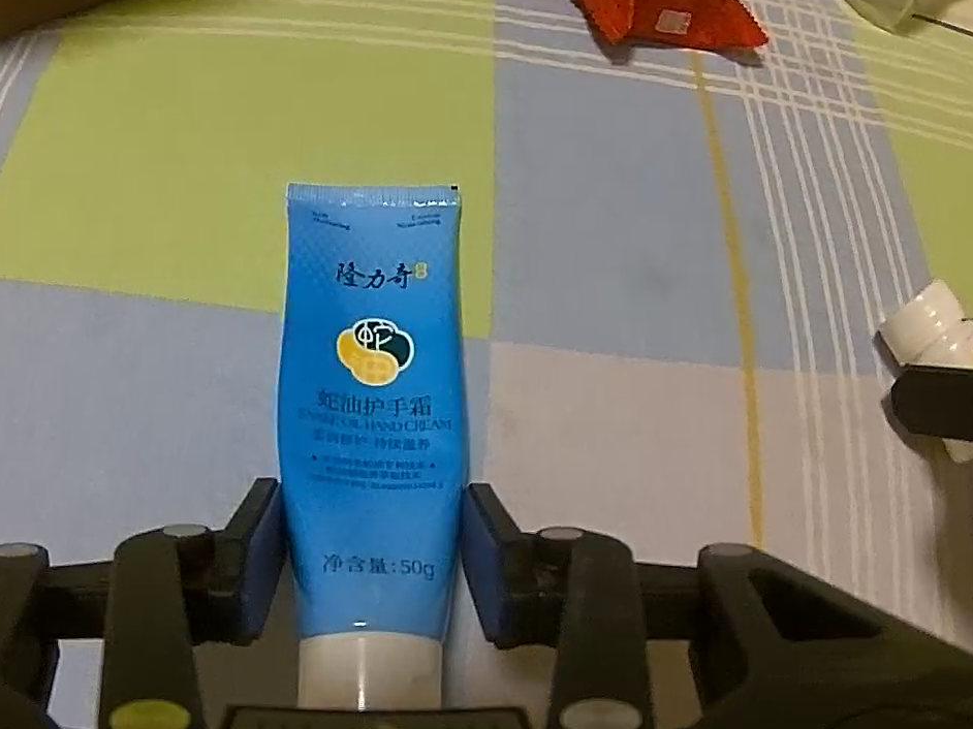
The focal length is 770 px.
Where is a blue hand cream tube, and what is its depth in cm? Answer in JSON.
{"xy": [370, 380], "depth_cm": 16.5}
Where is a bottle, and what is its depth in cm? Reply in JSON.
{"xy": [932, 338], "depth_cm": 17.2}
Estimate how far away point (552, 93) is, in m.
0.231
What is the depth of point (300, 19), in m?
0.243
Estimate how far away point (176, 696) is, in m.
0.063
